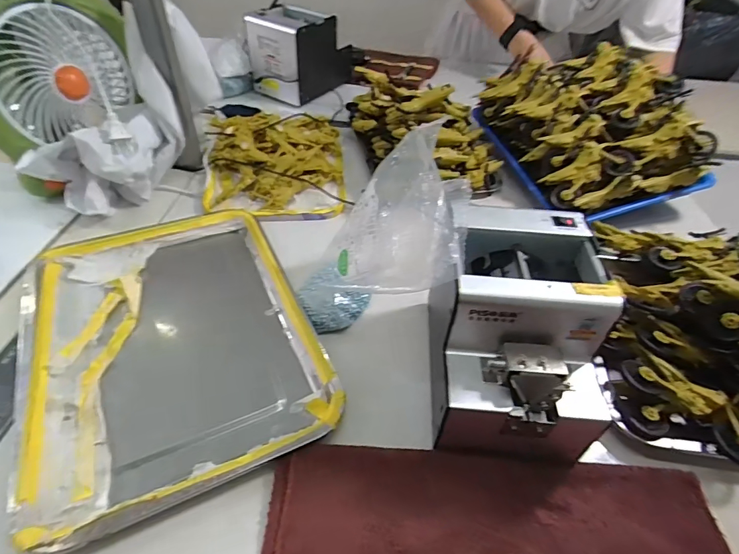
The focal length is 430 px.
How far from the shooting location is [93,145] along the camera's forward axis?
1.726 feet

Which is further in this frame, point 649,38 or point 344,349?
point 649,38

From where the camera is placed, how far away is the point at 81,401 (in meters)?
0.394

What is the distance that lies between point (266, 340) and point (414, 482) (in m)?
0.205

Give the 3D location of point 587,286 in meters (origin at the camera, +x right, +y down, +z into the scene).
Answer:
(0.167, 0.007, 0.329)

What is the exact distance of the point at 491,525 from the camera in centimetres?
33.4

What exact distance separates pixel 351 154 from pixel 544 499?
55.8 cm

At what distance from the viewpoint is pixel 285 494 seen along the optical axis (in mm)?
342

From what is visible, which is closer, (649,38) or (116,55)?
(116,55)

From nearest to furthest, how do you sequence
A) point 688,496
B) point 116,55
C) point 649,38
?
1. point 688,496
2. point 116,55
3. point 649,38

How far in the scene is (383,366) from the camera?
0.449 m

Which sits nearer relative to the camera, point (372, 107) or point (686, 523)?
point (686, 523)

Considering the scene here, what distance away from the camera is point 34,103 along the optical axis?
0.569 metres

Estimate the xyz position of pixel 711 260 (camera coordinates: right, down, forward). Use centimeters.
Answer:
(37.4, -1.9, 47.1)

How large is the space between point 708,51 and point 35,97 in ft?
4.377

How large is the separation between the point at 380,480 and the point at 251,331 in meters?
0.205

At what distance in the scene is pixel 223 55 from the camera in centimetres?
81.9

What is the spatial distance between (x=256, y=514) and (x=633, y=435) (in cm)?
32.7

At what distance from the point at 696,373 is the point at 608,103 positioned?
373mm

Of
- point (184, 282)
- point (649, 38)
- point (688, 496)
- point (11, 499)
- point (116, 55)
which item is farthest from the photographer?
point (649, 38)

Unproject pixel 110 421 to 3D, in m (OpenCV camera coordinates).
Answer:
(-0.230, 0.128, 0.383)

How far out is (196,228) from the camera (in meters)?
0.561

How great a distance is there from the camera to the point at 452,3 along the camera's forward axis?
992 mm
